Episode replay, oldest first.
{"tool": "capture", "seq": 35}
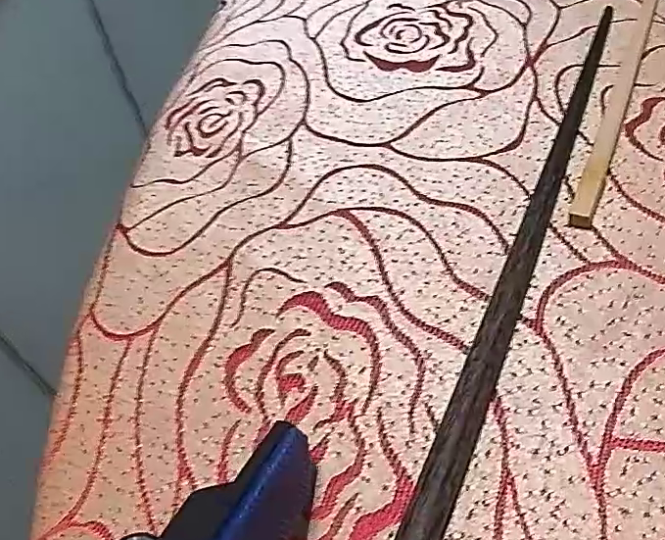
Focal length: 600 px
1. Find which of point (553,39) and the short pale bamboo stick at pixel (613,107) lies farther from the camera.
Point (553,39).
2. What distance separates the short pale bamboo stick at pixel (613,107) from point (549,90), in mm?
28 millimeters.
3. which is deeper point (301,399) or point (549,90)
Point (549,90).
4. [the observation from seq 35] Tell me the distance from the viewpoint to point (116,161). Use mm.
823 millimeters.
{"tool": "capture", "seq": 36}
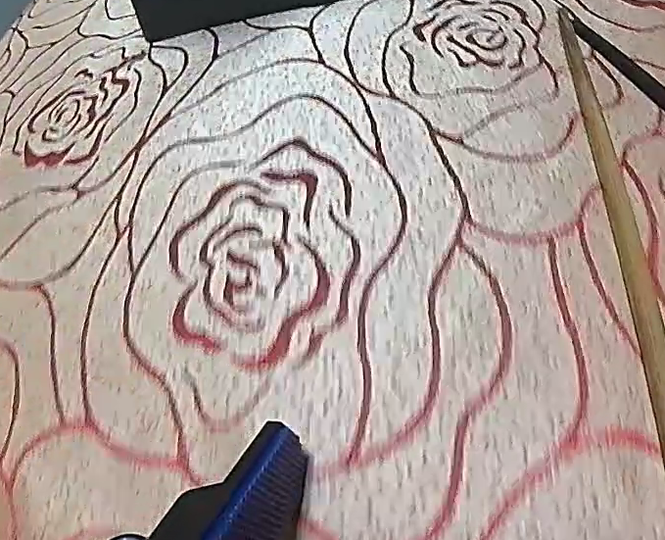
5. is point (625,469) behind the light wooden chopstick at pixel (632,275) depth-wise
No.
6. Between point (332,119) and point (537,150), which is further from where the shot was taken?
Point (332,119).
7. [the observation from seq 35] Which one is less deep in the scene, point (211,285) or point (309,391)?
Point (309,391).
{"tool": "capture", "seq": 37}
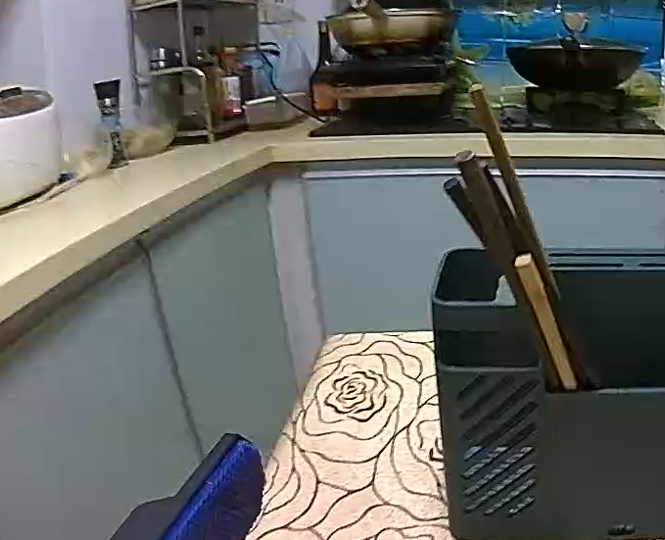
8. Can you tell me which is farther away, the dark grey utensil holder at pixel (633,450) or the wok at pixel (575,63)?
The wok.
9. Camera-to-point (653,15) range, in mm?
1362 millimeters.
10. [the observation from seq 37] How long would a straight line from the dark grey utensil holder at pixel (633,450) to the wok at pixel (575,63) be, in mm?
1048 millimeters.
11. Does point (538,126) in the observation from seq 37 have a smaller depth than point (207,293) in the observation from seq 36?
No.
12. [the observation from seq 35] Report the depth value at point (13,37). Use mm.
596 millimeters.
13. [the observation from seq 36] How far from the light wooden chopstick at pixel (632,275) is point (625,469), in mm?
52 millimeters.
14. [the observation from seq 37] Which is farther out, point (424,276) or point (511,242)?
Point (424,276).
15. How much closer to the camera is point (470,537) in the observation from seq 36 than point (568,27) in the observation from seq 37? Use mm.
1116 millimeters.
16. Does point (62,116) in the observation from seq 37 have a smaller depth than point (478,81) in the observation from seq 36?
No.
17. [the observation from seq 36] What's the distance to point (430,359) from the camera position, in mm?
135 millimeters.
